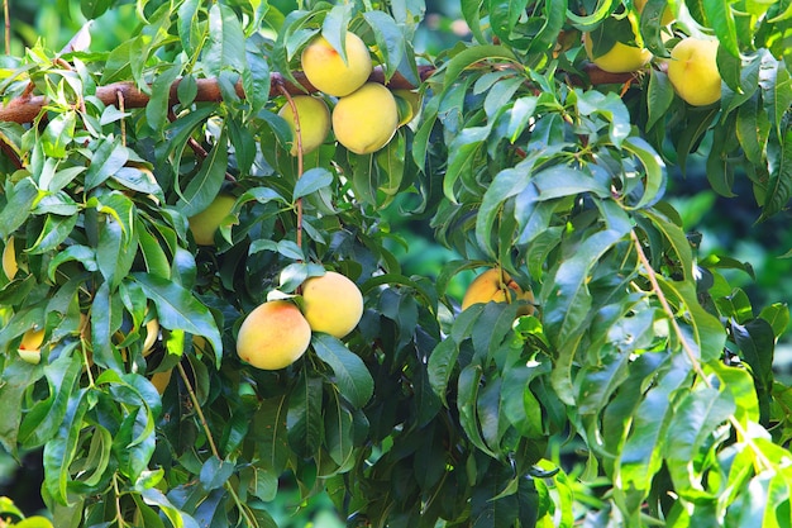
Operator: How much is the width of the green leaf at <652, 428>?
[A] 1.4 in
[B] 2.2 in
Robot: [A]
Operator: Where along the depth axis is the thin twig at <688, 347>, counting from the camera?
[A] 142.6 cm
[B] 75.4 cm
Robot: [A]
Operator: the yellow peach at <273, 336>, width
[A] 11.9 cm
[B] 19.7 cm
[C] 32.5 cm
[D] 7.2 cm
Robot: [D]
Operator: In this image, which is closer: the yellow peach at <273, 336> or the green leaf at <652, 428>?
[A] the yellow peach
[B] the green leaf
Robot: [B]
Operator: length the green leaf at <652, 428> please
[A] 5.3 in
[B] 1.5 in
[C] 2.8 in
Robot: [A]
